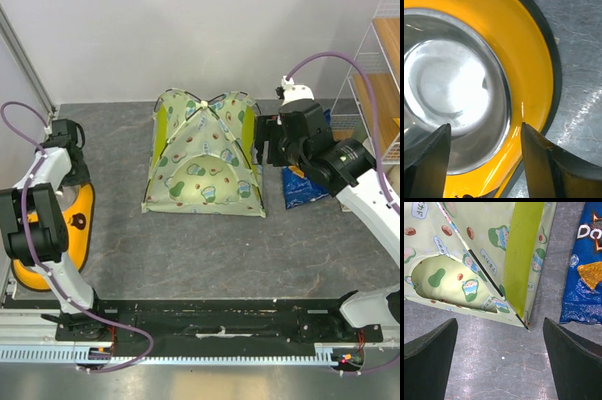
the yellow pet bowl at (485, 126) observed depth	7 inches
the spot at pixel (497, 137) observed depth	6 inches
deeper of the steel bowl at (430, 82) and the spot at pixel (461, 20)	the steel bowl at (430, 82)
